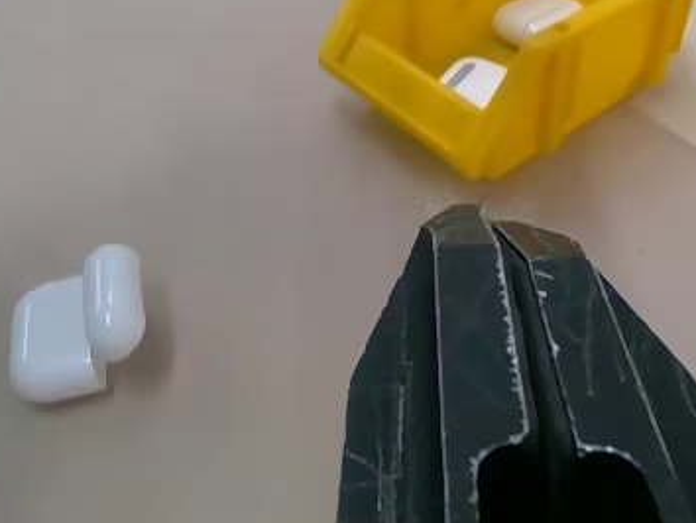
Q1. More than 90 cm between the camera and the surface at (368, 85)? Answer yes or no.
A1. no

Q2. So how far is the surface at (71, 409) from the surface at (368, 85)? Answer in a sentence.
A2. A straight line from the surface at (71, 409) to the surface at (368, 85) would be 18.3 cm long.

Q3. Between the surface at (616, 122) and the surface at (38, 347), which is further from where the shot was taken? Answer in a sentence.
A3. From the camera's viewpoint, the farther of the surface at (38, 347) and the surface at (616, 122) is the surface at (616, 122).

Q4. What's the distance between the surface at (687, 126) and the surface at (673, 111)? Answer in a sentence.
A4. From the surface at (687, 126) to the surface at (673, 111) it is 1.3 cm.

